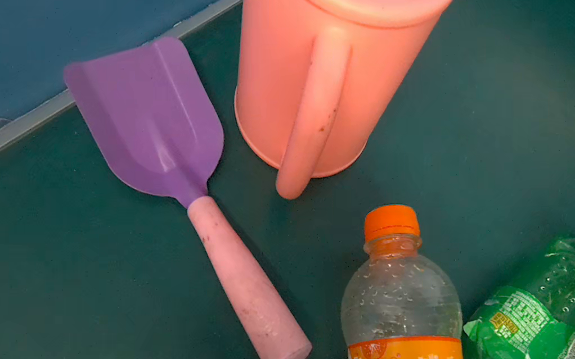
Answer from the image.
Q1. Need depth of the point at column 500, row 336 from the camera. Give it in centimeters. Round it. Just the number.
A1. 20

Q2. What's the distance to the point at column 77, row 122 from the camera position (centimeters)? Round it. Just the number.
A2. 25

Q3. Give the depth of the point at column 43, row 196 relative to the camera. Give it in centimeters. Round it. Just the number.
A3. 22

Q4. Quick sanity check: the point at column 364, row 57 more than 7 cm out from the camera? Return a boolean.
A4. true

Q5. Which is the more distant of the point at column 295, row 332 and the point at column 539, row 82?
A5. point at column 539, row 82

